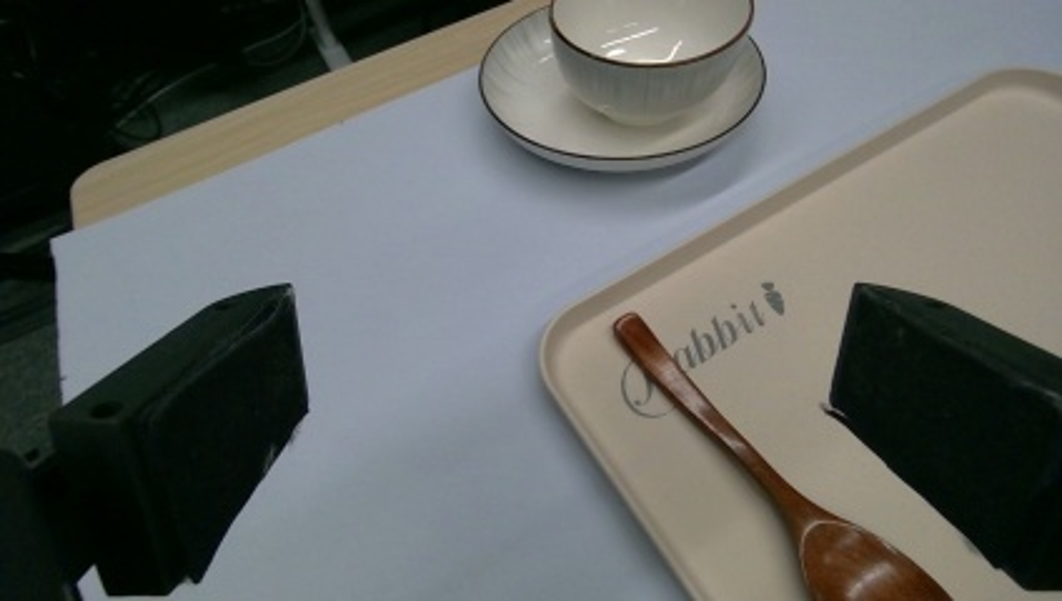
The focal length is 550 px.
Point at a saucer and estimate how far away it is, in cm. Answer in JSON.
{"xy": [559, 128], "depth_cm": 35.8}
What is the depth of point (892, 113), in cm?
35.1
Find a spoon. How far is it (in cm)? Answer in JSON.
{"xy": [852, 567], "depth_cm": 19.6}
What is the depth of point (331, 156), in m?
0.373
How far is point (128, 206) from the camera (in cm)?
39.1
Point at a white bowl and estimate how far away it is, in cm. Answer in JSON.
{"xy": [639, 33], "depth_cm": 35.5}
